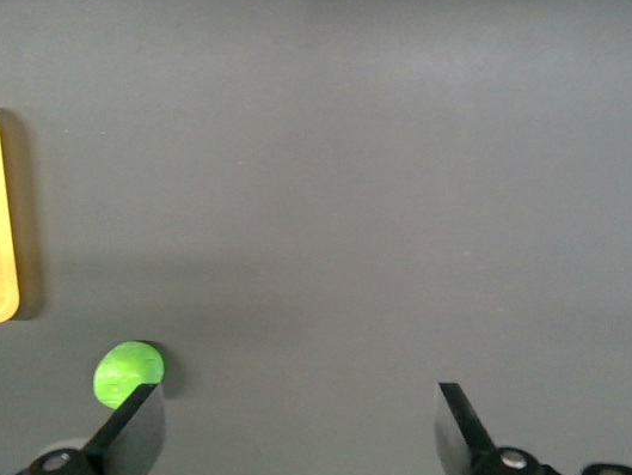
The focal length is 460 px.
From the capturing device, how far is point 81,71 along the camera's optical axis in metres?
0.526

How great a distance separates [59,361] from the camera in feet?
1.999

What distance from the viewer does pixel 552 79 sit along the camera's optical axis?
1.682 ft

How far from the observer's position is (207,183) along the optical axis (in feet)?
1.807

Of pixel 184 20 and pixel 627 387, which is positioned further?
pixel 627 387

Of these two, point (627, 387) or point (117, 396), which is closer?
point (117, 396)

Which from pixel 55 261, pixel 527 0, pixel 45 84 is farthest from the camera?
pixel 55 261

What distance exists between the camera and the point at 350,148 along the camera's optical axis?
21.13 inches

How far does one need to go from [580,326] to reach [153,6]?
0.635 m

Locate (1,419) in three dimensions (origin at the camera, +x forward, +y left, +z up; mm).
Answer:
(631, 430, -248)

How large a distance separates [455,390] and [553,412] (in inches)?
22.35

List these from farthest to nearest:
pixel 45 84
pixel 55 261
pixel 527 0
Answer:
pixel 55 261, pixel 45 84, pixel 527 0

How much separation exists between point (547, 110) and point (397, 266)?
248 mm

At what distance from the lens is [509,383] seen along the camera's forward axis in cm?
59.7

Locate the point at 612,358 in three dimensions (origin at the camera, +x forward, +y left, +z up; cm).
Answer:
(58.5, -38.0, -15.5)

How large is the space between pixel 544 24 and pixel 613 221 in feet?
0.801

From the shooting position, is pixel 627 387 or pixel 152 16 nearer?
pixel 152 16

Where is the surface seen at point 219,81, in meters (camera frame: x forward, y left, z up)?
(0.524, 0.110, 0.176)

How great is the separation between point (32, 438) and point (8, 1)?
555 mm

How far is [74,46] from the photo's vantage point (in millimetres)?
520

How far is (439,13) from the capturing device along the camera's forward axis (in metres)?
0.501

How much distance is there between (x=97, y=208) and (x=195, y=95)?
18.4 centimetres

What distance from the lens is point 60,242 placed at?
57.2 cm
